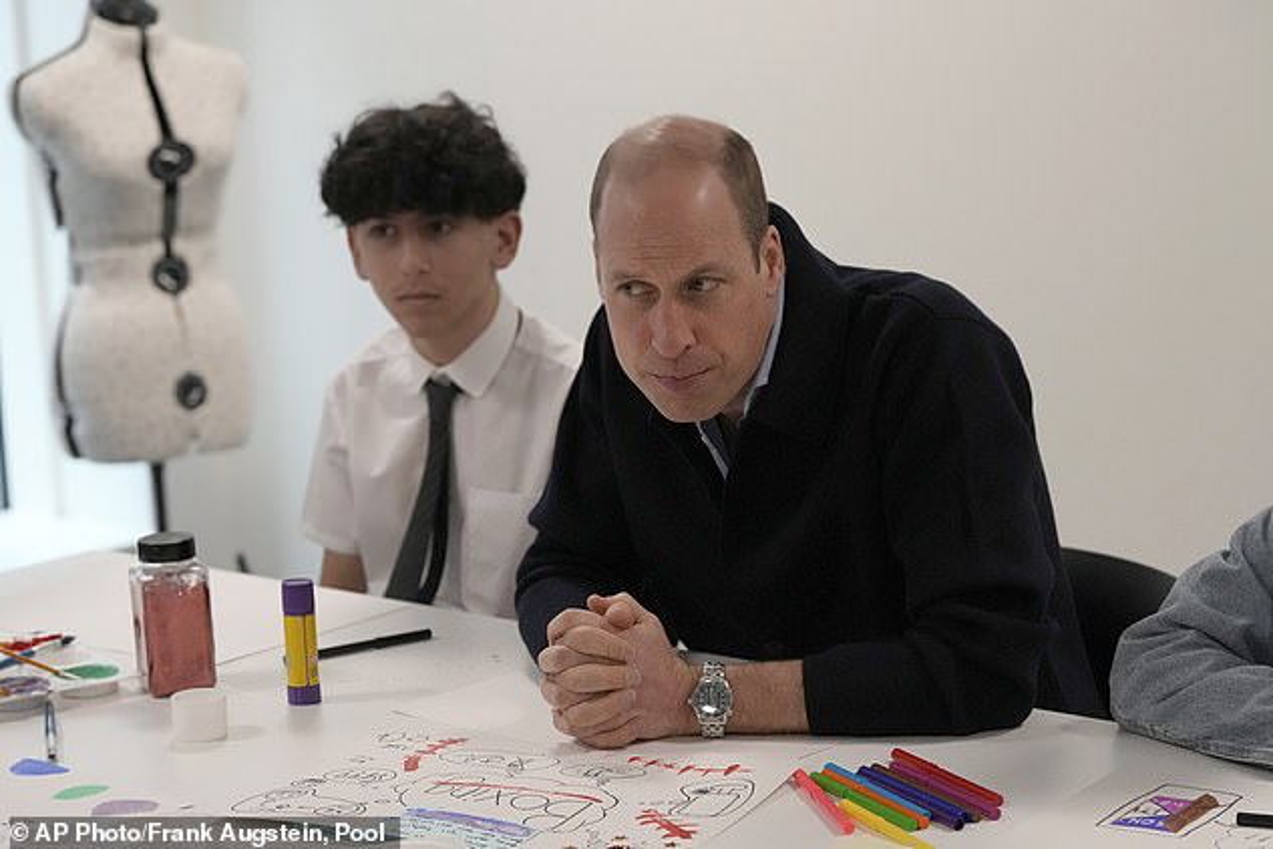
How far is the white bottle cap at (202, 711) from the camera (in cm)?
167.7
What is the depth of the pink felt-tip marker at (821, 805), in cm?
143.9
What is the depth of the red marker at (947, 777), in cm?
146.6
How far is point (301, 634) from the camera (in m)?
1.807
